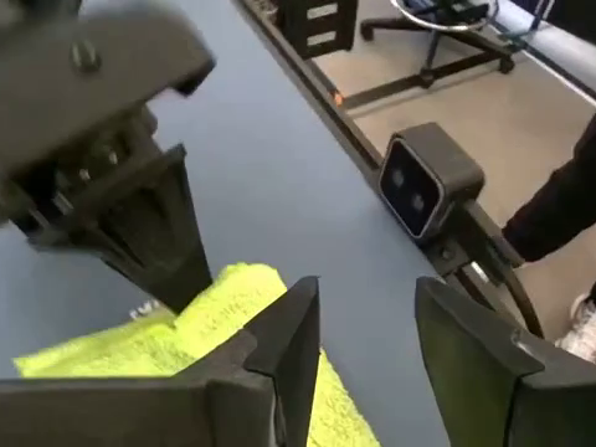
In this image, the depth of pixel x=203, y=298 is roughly 0.210 metres.
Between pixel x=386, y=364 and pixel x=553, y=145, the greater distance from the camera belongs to pixel x=553, y=145.
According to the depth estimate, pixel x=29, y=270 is 0.224 metres from the camera.
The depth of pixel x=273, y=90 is 0.306 metres.
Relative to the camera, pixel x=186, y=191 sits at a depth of 0.185 metres.
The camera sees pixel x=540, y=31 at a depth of 1.660 metres.
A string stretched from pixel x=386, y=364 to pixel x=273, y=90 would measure 0.214 metres.
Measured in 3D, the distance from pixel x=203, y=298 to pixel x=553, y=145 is 1.524 metres.
